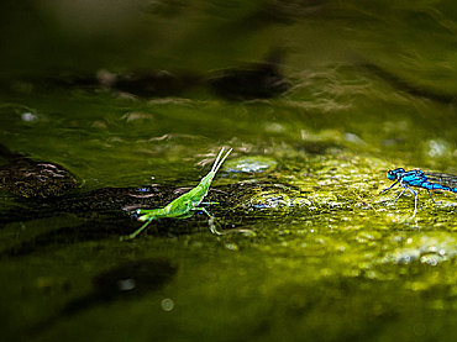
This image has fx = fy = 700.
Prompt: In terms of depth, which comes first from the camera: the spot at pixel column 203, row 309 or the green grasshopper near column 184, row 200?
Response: the spot at pixel column 203, row 309

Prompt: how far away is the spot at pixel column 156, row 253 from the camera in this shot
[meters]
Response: 0.129 m

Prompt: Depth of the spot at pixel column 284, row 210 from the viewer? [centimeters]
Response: 14.6 cm

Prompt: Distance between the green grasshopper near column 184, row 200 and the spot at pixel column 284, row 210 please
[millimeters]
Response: 21 mm

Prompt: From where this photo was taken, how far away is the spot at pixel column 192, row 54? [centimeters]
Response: 20.4 cm

